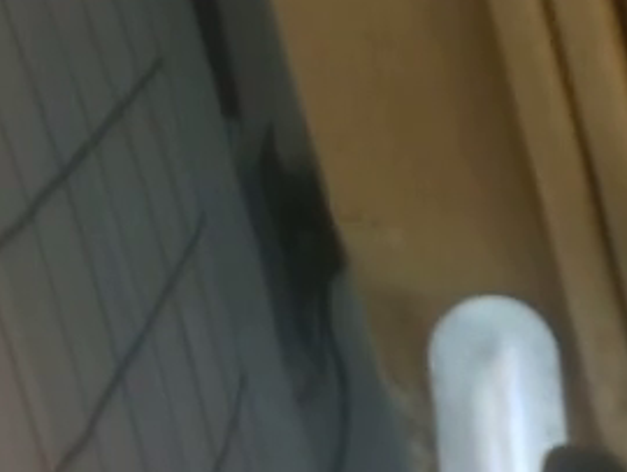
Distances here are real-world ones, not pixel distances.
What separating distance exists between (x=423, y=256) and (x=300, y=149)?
21 mm

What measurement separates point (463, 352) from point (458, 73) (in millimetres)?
34

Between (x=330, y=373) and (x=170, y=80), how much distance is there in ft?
0.14

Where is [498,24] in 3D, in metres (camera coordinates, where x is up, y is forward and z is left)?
(0.025, 0.165, -0.022)

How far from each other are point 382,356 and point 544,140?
3.6 centimetres

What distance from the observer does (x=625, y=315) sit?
0.547 ft

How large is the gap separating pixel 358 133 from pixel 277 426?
0.04 m

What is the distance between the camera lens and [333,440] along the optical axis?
18.7 centimetres

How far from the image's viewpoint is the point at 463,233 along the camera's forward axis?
17.2cm

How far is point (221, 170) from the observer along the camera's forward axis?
185mm

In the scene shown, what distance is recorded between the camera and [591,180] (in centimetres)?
16.5

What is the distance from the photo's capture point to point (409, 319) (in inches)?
6.97

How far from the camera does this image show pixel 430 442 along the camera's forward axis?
0.590 feet

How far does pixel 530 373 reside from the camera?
0.17 meters

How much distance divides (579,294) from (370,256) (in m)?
0.03

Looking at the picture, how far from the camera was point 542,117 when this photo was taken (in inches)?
6.49

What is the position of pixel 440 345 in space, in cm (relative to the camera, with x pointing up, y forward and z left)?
(-1.4, 17.4, -1.6)

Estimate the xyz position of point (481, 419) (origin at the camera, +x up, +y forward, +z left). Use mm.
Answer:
(-22, 171, -21)
